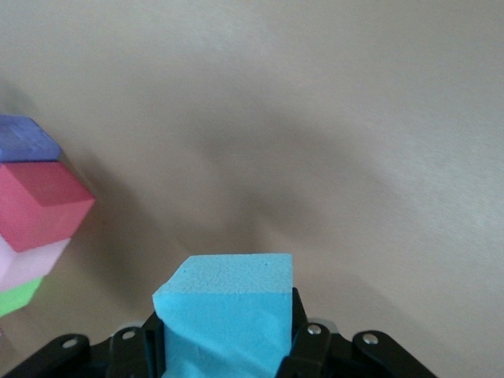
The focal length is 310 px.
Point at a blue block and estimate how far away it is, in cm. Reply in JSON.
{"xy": [223, 307], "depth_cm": 11.4}
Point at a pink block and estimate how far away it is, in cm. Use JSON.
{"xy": [44, 202], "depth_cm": 27.3}
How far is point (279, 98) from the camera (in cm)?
24.6
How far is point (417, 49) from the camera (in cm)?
21.2
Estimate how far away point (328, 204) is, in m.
0.243
